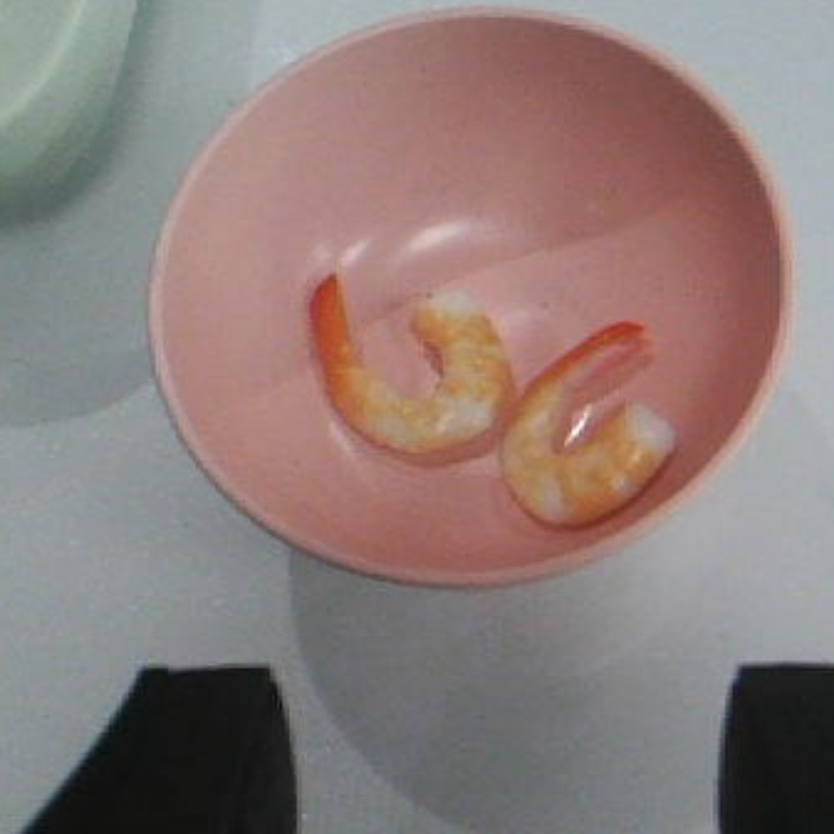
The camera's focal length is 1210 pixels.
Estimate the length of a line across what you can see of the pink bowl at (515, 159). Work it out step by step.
Actual span ~ 13.5 cm
Edges: (152, 298), (788, 298)
Span in the image = 788 - 152 = 636 px
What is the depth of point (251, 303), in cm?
28.8
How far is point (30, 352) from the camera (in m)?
0.325
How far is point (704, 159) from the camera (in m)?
0.277
